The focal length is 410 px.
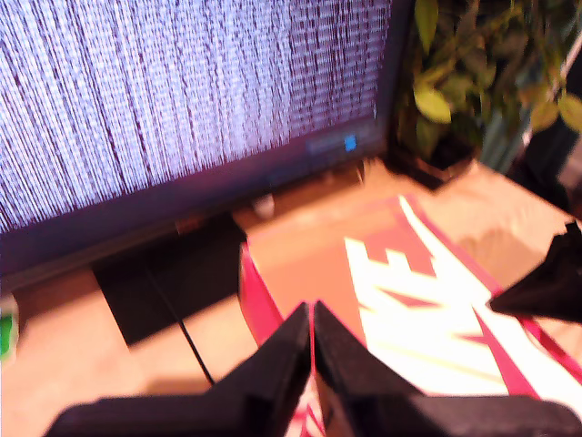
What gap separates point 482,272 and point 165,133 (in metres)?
0.329

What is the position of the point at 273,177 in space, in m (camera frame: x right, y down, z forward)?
(-0.031, -0.054, 0.452)

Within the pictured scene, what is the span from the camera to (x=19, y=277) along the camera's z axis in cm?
35.0

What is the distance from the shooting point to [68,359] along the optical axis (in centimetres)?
42.9

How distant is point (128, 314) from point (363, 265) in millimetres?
268

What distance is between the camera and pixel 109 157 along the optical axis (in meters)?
0.328

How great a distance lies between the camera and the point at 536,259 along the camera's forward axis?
593 mm

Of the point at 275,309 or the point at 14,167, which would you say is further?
the point at 275,309

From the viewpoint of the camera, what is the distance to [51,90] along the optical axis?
27.5cm

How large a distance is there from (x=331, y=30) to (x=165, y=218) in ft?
0.775

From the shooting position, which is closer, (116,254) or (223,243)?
(116,254)

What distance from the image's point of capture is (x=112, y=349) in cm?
44.2

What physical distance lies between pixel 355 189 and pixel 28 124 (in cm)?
47.0

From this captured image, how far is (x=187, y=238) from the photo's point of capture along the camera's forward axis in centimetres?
54.8

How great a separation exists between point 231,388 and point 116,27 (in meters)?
0.277

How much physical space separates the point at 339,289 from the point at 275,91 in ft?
0.637

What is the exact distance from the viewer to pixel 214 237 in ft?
1.819

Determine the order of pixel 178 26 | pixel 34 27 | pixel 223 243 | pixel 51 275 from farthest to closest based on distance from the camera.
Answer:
pixel 223 243
pixel 51 275
pixel 178 26
pixel 34 27

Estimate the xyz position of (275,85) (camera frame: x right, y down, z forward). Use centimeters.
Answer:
(-2.3, -13.1, 38.1)

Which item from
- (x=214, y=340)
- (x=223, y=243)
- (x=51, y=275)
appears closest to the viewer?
(x=51, y=275)

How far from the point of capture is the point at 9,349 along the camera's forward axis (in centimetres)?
41.9

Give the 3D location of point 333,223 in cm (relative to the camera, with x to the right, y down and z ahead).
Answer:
(3.4, -0.4, 44.1)

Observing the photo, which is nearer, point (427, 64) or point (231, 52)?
point (231, 52)
